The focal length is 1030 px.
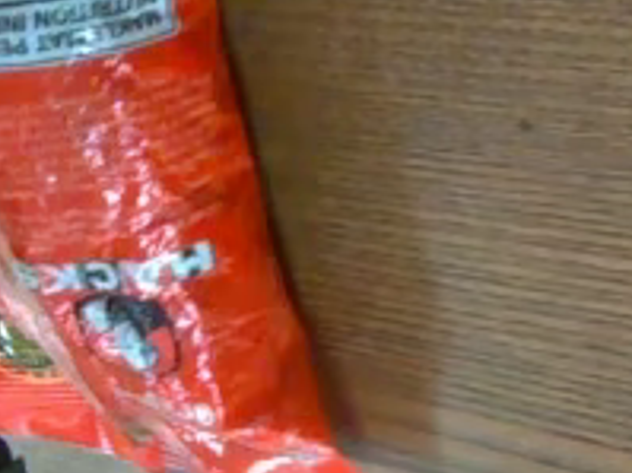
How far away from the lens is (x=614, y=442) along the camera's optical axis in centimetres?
17.9

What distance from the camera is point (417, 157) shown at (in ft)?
0.56

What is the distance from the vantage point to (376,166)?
0.582ft

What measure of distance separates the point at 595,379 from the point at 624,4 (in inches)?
2.63

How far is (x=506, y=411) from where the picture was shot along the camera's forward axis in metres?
0.19

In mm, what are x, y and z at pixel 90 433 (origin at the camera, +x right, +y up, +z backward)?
(-45, -40, -232)

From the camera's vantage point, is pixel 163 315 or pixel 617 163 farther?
pixel 163 315

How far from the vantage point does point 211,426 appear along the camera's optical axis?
0.20m

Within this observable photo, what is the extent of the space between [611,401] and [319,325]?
0.189 feet

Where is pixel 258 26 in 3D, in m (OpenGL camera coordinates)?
(-0.009, 0.036, -0.176)

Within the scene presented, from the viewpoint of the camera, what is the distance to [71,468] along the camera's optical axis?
26.6 centimetres

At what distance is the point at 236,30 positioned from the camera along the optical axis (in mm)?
179

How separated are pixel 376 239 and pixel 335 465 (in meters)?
0.05

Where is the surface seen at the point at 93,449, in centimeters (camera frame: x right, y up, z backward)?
(-4.9, -4.8, -25.7)

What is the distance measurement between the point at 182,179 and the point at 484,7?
0.06m

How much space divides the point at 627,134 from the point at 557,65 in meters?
0.01

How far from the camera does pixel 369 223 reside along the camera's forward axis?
0.18 m

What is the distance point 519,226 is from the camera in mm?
168

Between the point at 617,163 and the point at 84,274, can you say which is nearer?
the point at 617,163
